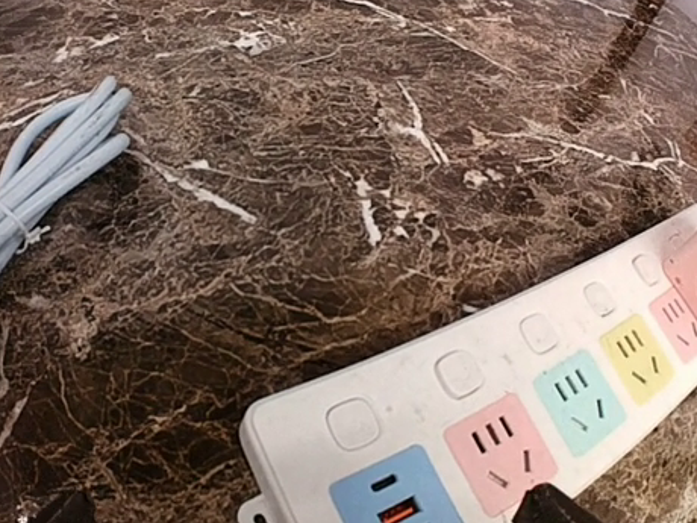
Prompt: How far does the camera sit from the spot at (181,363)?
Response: About 18.3 cm.

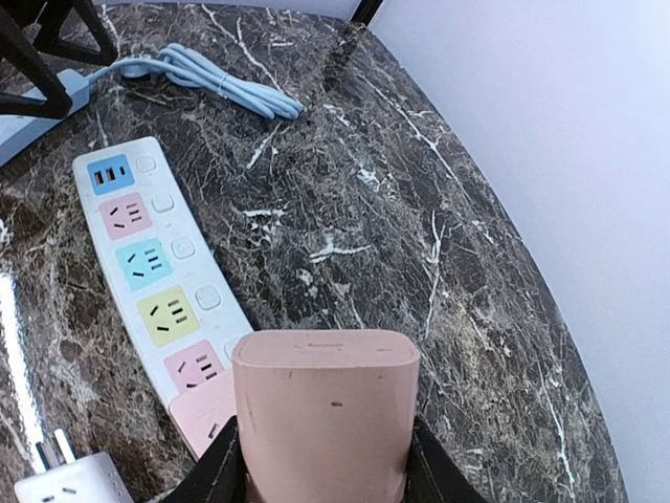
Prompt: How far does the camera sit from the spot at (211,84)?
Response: About 34.8 cm.

